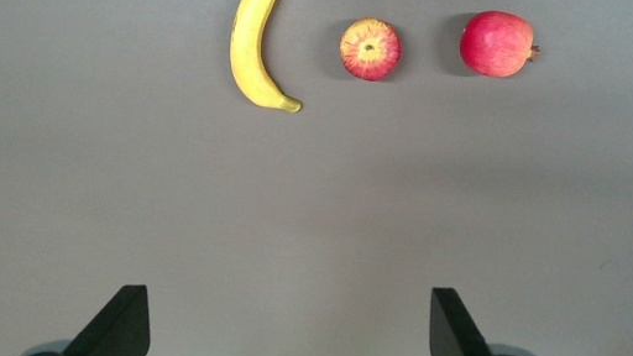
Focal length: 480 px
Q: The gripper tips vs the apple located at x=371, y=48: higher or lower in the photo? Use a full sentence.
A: The gripper tips are lower in the photo.
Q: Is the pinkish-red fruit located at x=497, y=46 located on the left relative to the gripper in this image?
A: No
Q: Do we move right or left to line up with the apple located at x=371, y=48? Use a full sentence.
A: With the gripper as reference, the apple located at x=371, y=48 sits to the right.
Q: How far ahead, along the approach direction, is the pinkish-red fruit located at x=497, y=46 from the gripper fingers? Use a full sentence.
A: Moving straight along its axis, the tool tip reaches the level of the pinkish-red fruit located at x=497, y=46 after 36.8 cm.
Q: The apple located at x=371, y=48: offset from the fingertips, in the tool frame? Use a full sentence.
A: In the gripper's own frame, the offset from the fingertips to the apple located at x=371, y=48 is 6.8 cm right, 12.2 cm up and 38.8 cm forward.
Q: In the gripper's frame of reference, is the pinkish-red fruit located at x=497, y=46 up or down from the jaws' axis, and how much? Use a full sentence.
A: The up/down offset of the pinkish-red fruit located at x=497, y=46 from the tool axis, in the gripper's frame, is 12.3 cm up.
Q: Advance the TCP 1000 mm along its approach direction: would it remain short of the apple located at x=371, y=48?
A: No
